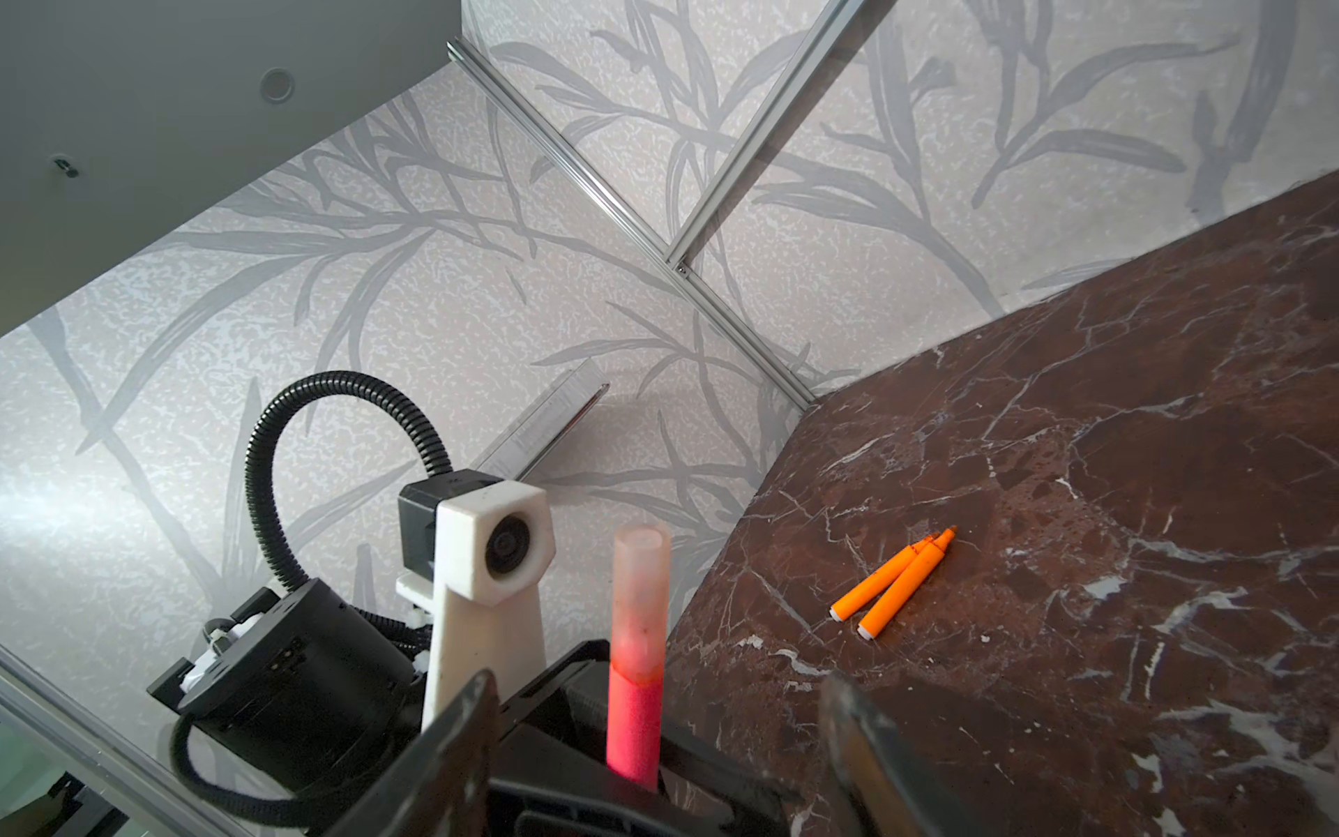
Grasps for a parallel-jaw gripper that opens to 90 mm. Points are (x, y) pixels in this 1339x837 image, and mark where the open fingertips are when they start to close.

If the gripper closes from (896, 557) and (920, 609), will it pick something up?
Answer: Yes

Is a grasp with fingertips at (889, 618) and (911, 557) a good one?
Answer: No

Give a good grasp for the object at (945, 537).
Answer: [[906, 541], [942, 595]]

